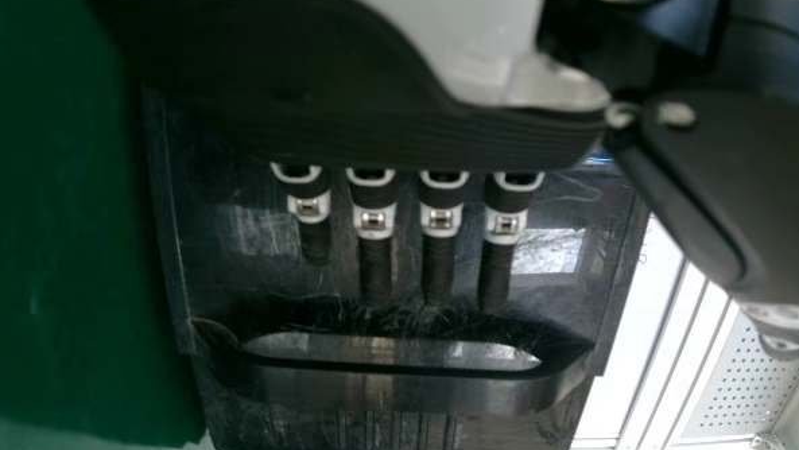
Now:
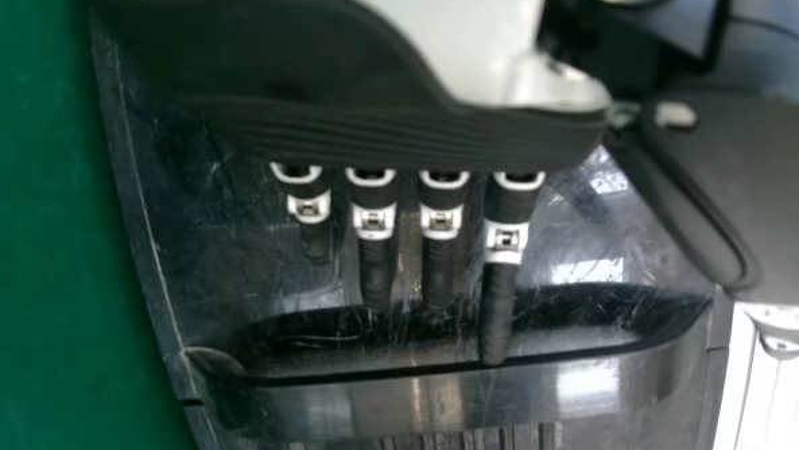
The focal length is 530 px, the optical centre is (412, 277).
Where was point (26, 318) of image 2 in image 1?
[88, 311]
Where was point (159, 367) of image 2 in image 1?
[168, 319]
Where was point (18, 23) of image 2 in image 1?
[75, 63]
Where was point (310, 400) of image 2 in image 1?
[295, 377]
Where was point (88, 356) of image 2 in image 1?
[124, 326]
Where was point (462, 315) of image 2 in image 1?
[409, 323]
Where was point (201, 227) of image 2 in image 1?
[220, 232]
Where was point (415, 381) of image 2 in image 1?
[370, 375]
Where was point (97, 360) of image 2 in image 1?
[130, 327]
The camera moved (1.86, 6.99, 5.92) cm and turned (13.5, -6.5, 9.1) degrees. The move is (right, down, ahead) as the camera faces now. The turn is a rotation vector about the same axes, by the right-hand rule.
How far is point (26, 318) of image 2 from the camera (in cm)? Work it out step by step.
Same point in image 1: (88, 311)
Lens distortion: too large to triangulate
Depth by eye ≈ 14.6 cm
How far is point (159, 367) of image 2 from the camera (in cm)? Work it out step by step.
Same point in image 1: (168, 319)
Lens distortion: too large to triangulate
Depth by eye ≈ 22.5 cm
